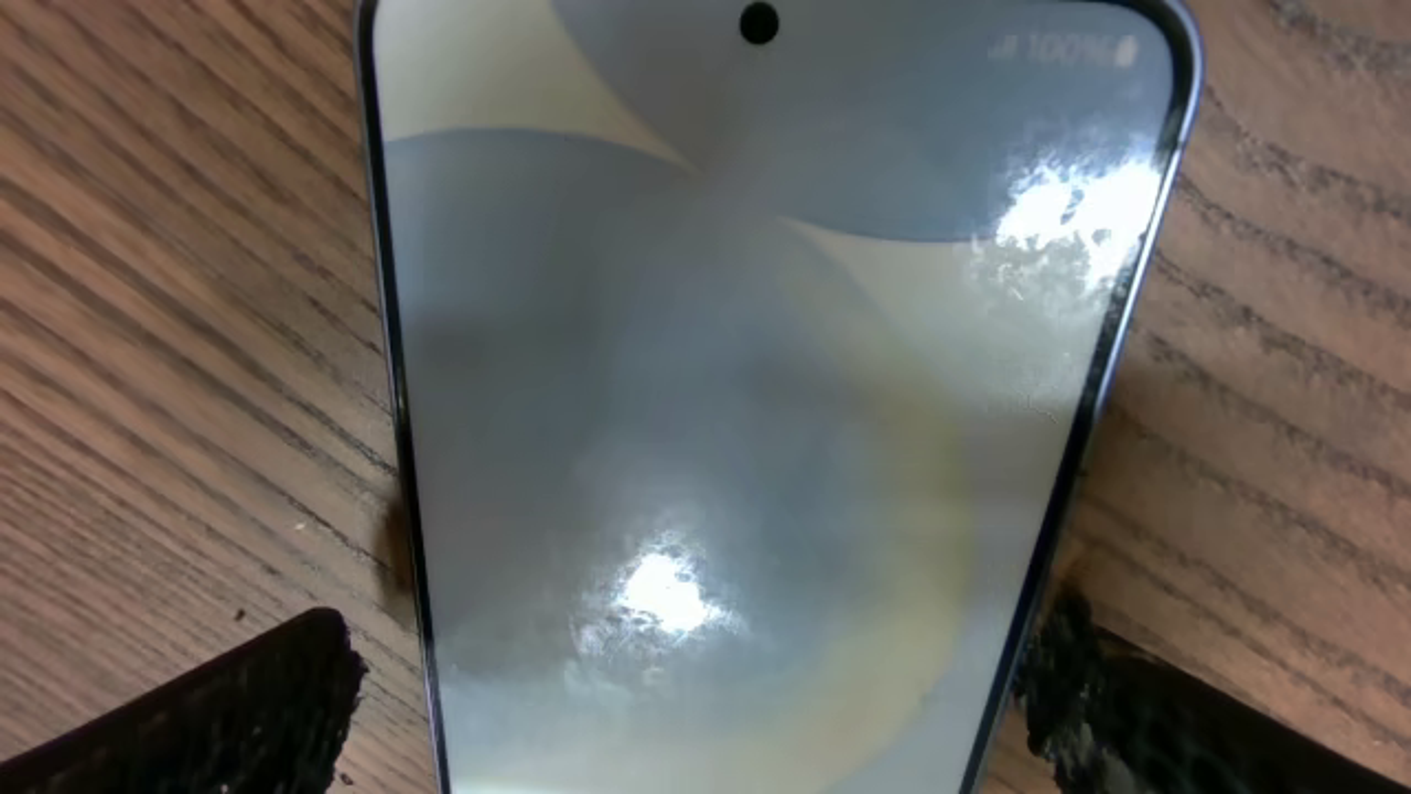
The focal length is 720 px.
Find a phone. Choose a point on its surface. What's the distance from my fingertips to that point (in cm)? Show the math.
Where the fingertips would meet: pixel (700, 652), depth: about 9.5 cm
Phone: pixel (750, 400), depth: about 7.6 cm
Ahead = object depth - fingertip depth = 7.6 - 9.5 = -1.9 cm
Right of the fingertips: about 0.5 cm
Down from the fingertips: about -3.4 cm
Straight-line distance = sqrt(ahead^2 + right^2 + down^2) = sqrt((-1.9)^2 + 0.5^2 + (-3.4)^2) = 3.9 cm
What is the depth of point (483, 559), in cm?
8.8
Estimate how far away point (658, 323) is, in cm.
7.4
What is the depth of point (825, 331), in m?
0.072
